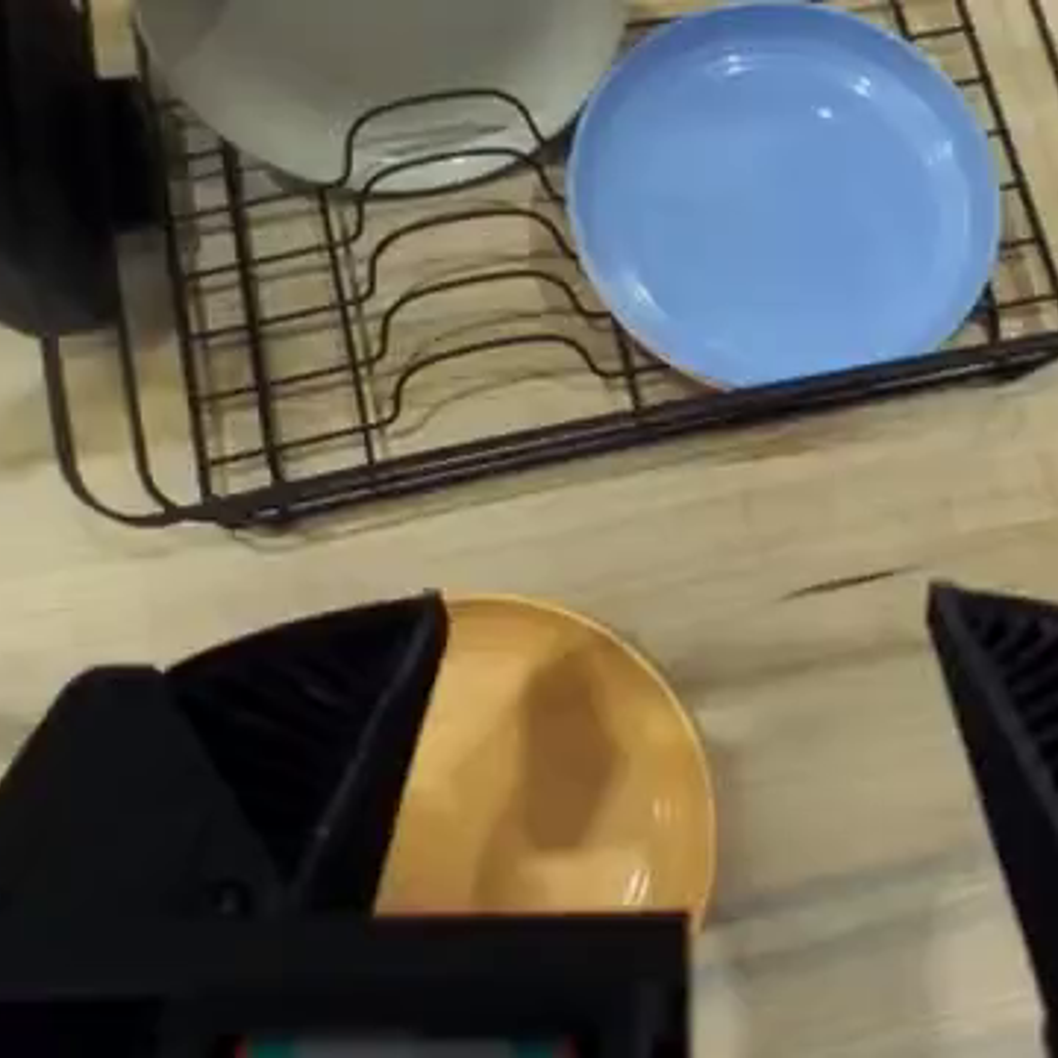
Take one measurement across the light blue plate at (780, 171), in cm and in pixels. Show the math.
True span ≈ 17.7 cm
Opposite edges: (573, 228), (989, 150)
Apparent span = √((989 - 573)² + (228 - 150)²) = 423 px
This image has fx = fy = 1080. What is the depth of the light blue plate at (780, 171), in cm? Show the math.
Depth = focal length · true span / apparent span = 1080 · 17.7 / 423 = 45.2 cm
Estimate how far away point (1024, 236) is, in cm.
49.1
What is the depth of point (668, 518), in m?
0.451
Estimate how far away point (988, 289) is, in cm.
48.0
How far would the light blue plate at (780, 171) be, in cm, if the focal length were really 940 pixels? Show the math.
Depth = focal length · true span / apparent span = 940 · 17.7 / 423 = 39.3 cm
